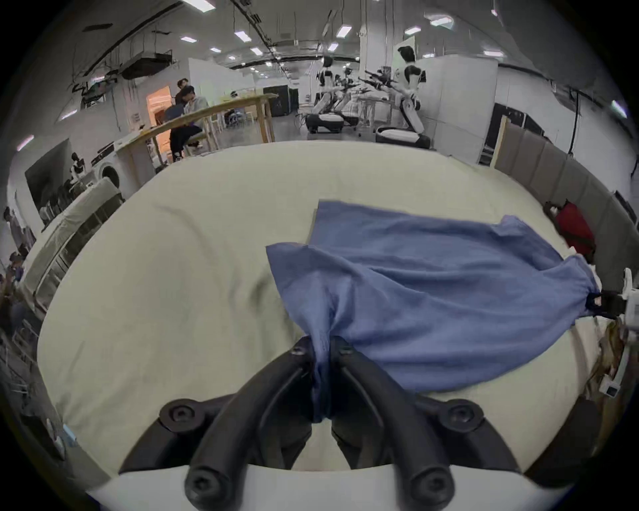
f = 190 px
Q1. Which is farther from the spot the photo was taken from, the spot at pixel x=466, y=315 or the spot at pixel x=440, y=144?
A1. The spot at pixel x=440, y=144

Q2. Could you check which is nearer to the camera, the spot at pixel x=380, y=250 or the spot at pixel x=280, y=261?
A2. The spot at pixel x=280, y=261

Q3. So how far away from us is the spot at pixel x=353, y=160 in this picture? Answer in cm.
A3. 55.8 cm

